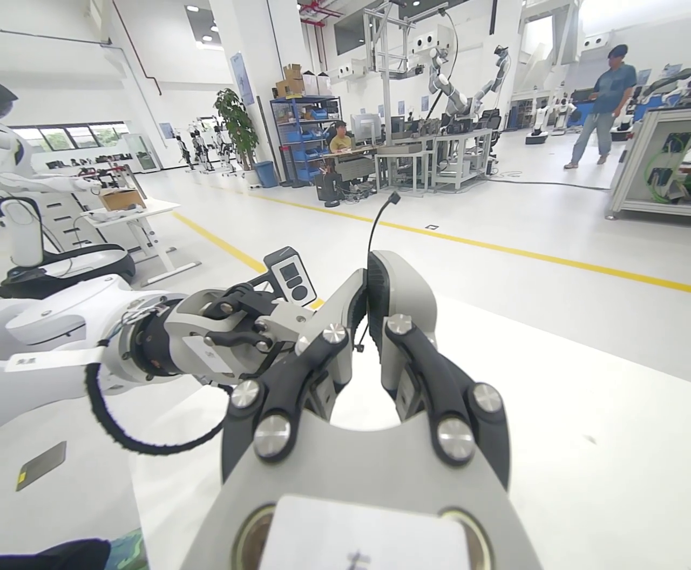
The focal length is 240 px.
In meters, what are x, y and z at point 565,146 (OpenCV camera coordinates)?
(4.273, -2.571, 5.158)

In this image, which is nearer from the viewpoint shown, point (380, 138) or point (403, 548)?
point (403, 548)

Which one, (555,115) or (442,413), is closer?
(442,413)

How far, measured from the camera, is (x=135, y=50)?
4952 mm

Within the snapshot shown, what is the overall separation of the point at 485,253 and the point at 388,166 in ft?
8.617

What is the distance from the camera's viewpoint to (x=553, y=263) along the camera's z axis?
184.3cm

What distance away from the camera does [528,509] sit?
0.264 metres

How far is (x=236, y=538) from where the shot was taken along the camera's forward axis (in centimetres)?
4.5

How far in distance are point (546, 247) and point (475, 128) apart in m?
2.706

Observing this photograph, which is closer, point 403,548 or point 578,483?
point 403,548

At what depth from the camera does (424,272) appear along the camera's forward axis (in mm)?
1929

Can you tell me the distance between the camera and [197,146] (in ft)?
19.457

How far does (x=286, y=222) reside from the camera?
10.620 feet

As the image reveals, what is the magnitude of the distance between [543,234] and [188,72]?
7822 millimetres

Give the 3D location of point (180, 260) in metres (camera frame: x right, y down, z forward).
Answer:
(-1.935, -0.064, 2.505)

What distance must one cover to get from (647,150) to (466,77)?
13.946ft

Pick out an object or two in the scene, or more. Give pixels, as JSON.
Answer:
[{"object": "zip tie", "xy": [373, 231]}]

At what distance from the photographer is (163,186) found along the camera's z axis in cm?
521.5
